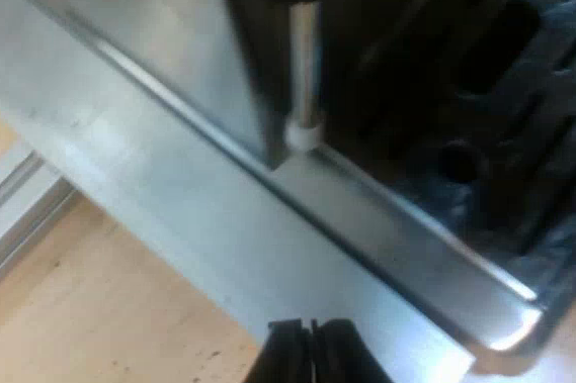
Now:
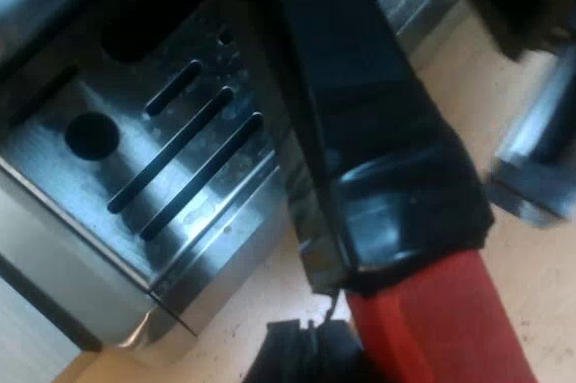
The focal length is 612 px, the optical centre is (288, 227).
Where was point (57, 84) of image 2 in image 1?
[422, 122]
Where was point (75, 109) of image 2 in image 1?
[442, 141]
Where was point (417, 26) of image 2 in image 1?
out of view
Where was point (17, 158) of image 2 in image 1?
[400, 188]
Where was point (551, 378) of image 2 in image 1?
out of view
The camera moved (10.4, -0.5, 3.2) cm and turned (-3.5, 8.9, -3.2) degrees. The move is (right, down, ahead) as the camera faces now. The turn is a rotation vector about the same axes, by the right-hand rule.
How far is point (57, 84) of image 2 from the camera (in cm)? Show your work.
Same point in image 1: (422, 122)
Lens distortion: small
Corrected for the turn = (422, 122) rotated by (3.5, -8.9, 3.2) degrees = (333, 91)
Parallax in x = 333 - 57 = 276 px
Pixels from centre = 333 - 288 = 45 px
Depth = (focal length * move right - pixels from centre * move ahead) / parallax = (612 * 10.4 - 45 * 3.2) / 276 = (6364.8 - 144) / 276 = 6220.8 / 276 = 22.5 cm
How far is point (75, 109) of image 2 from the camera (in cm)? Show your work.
Same point in image 1: (442, 141)
Lens distortion: small
Corrected for the turn = (442, 141) rotated by (3.5, -8.9, 3.2) degrees = (350, 111)
Parallax in x = 350 - 75 = 275 px
Pixels from centre = 350 - 288 = 62 px
Depth = (focal length * move right - pixels from centre * move ahead) / parallax = (612 * 10.4 - 62 * 3.2) / 275 = (6364.8 - 198.4) / 275 = 6166.4 / 275 = 22.4 cm
